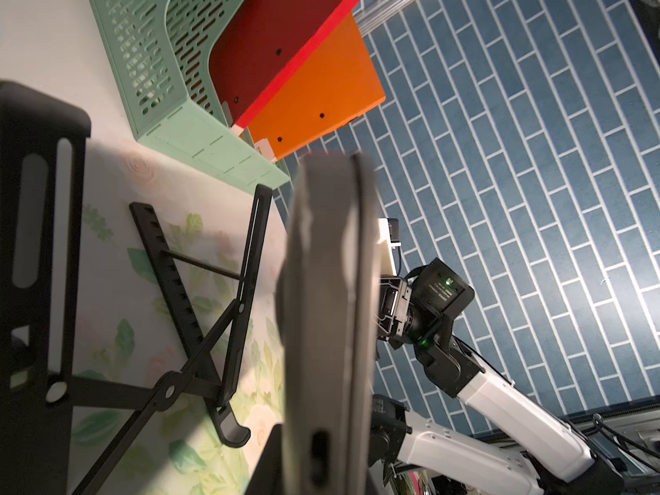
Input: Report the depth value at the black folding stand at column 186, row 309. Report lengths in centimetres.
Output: approx. 30.9 cm
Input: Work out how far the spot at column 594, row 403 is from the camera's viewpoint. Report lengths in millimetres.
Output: approx. 661 mm
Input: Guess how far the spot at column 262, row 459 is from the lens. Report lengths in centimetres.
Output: approx. 7.0 cm
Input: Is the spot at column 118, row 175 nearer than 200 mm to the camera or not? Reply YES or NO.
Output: NO
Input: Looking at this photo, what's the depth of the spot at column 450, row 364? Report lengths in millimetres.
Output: approx. 389 mm
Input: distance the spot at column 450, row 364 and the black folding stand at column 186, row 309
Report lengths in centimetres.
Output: approx. 34.8 cm
